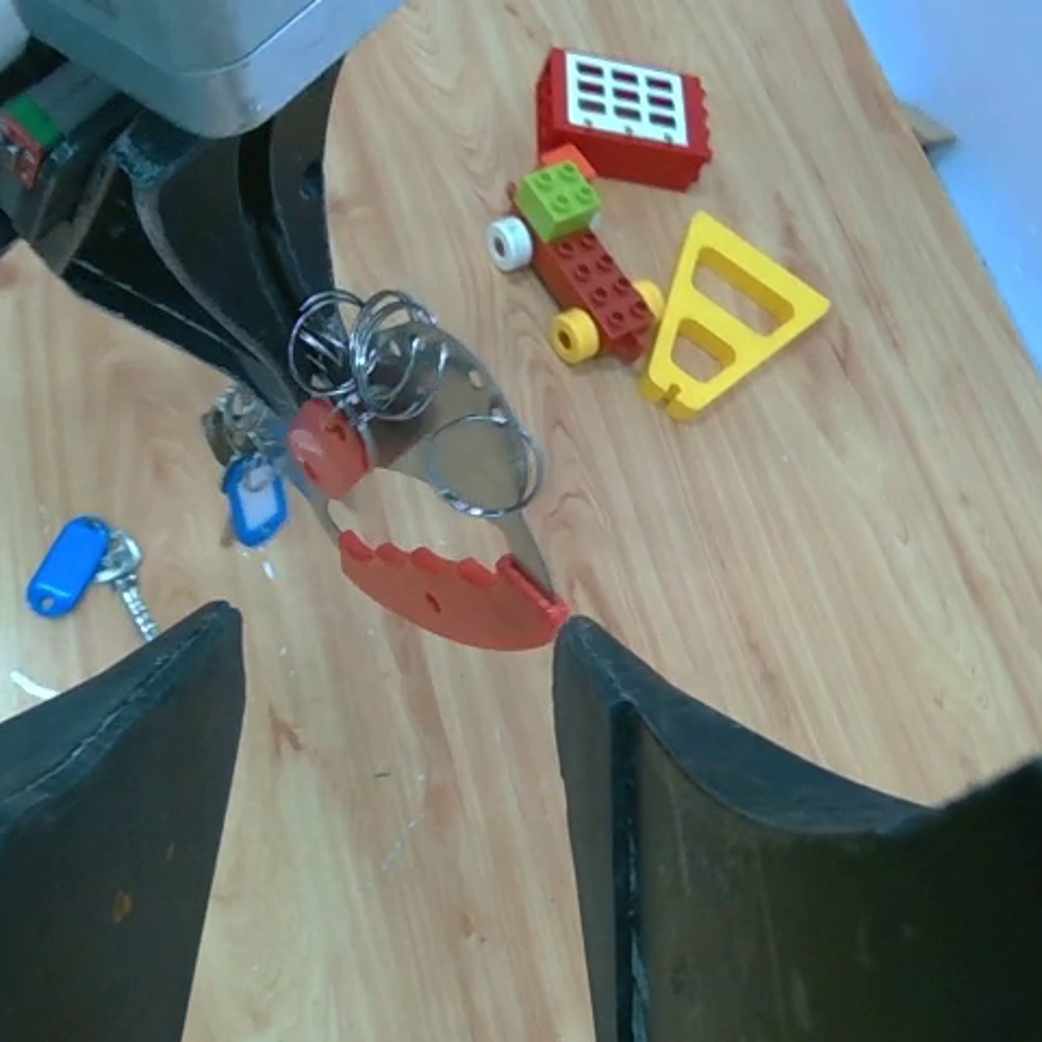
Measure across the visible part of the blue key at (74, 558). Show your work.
Real size ≈ 4.7 cm
Endpoints: (42, 615), (97, 519)
Size in pixels = √((97 − 42)² + (615 − 519)²) = 111 px
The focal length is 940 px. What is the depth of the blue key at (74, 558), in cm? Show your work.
Distance = focal length × real size ÷ size in pixels = 940 × 4.7 ÷ 111 = 39.8 cm
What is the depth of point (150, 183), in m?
0.145
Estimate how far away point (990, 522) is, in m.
0.530
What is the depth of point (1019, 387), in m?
0.573
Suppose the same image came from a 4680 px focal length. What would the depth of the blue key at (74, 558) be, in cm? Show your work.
Distance = focal length × real size ÷ size in pixels = 4680 × 4.7 ÷ 111 = 198.2 cm
